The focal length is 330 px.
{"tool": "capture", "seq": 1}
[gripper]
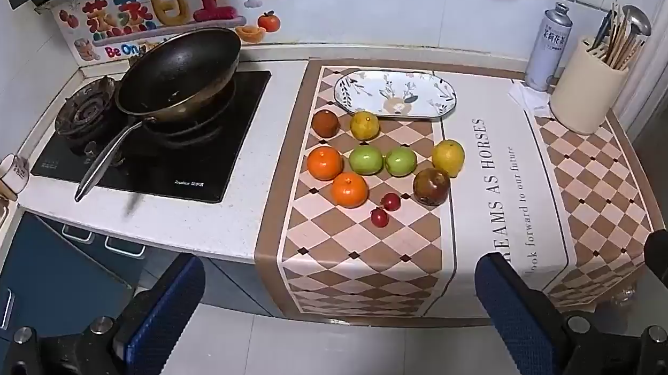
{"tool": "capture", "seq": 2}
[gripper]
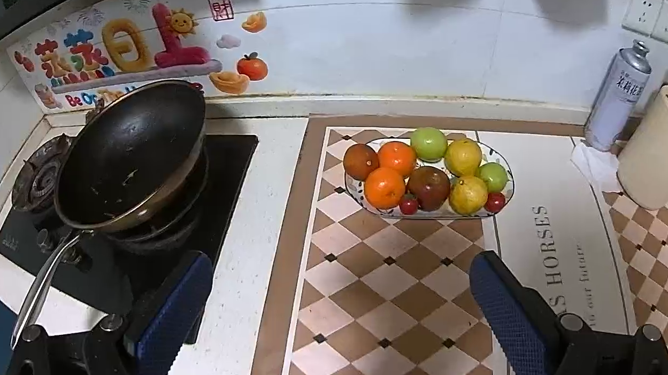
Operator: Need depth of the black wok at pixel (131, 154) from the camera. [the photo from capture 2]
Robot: 0.532 m.
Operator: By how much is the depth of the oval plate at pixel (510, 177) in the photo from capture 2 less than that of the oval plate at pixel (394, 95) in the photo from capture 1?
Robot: 0.254 m.
